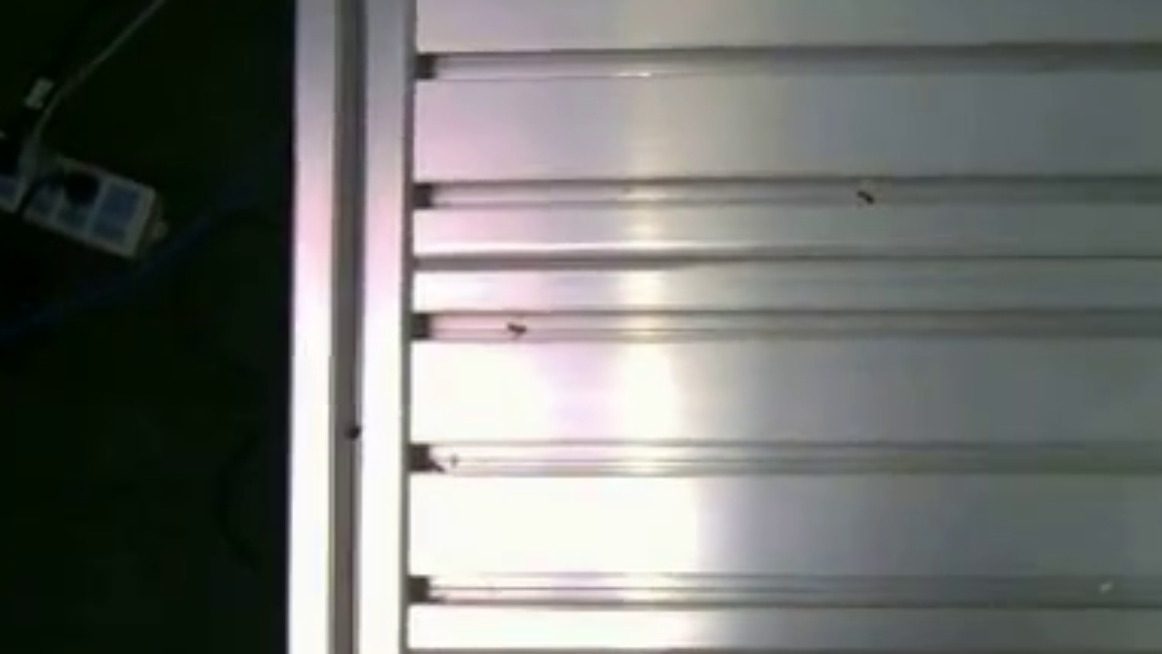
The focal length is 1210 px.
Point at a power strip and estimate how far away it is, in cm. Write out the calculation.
Position in the image: (92, 208)
Endpoints: (36, 226), (62, 158)
Size in the image = sqrt((62 - 36)^2 + (226 - 158)^2) = 73 px
Physical size: about 7.4 cm
Depth = focal length * physical size / size in the image = 1210 * 7.4 / 73 = 122.7 cm
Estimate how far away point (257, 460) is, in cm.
121.6
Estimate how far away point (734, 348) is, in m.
0.362
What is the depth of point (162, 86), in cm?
123.3
